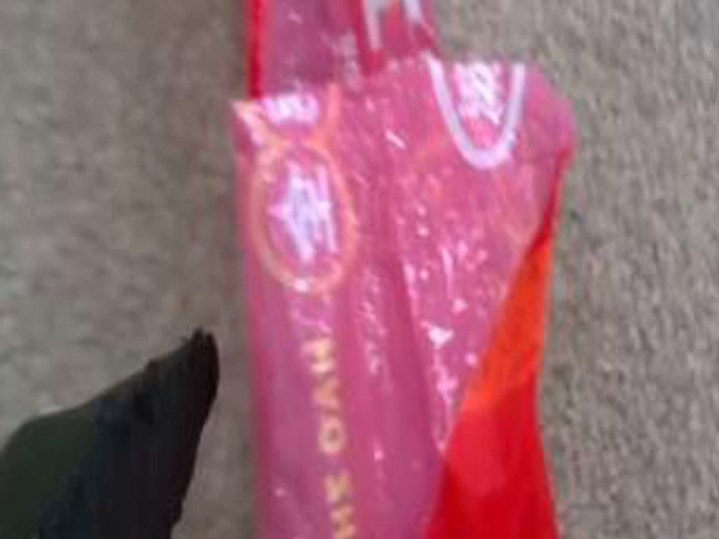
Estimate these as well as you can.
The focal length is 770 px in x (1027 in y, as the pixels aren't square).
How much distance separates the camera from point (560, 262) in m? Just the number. 0.159
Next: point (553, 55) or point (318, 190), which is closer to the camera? point (318, 190)
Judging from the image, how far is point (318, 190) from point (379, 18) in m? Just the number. 0.046
